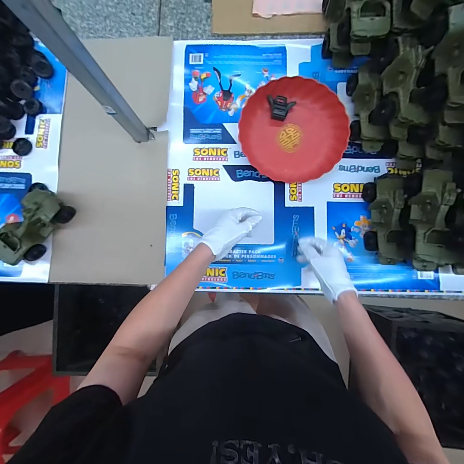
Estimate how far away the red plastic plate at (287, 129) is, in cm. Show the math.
Edges: (238, 129), (350, 129)
Real span ≈ 26.4 cm
Span in the image = 350 - 238 = 112 px
Focal length ≈ 250 px
Distance from the camera = focal length · real span / span in the image = 250 · 26.4 / 112 = 58.9 cm
